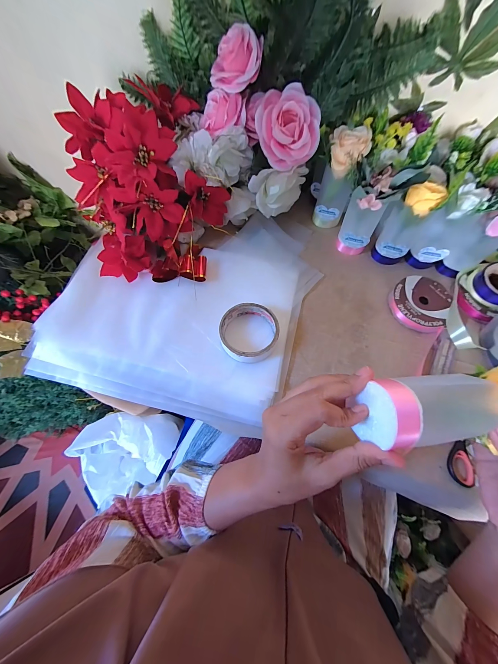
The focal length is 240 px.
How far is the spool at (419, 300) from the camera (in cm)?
40.0
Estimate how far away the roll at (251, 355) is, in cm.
36.2
